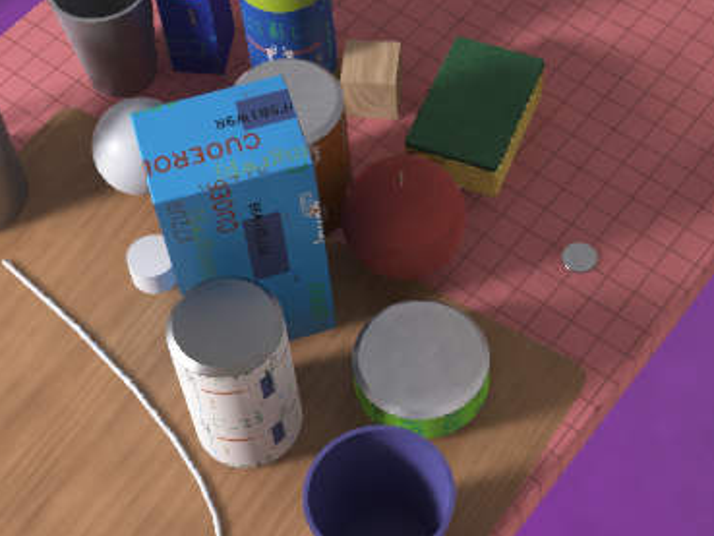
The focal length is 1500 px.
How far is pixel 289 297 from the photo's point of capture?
93.1cm

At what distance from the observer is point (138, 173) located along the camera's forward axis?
100.0 cm

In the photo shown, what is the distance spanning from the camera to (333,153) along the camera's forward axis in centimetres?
95.3

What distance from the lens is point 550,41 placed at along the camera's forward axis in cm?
110.2

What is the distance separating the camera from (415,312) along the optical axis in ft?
3.08

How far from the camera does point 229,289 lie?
85.4 centimetres

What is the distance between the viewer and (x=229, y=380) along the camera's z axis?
0.83m

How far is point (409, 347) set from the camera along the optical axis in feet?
3.04

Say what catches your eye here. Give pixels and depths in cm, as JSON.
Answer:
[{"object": "cup", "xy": [380, 507], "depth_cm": 90.1}, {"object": "can", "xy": [237, 370], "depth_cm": 82.7}]
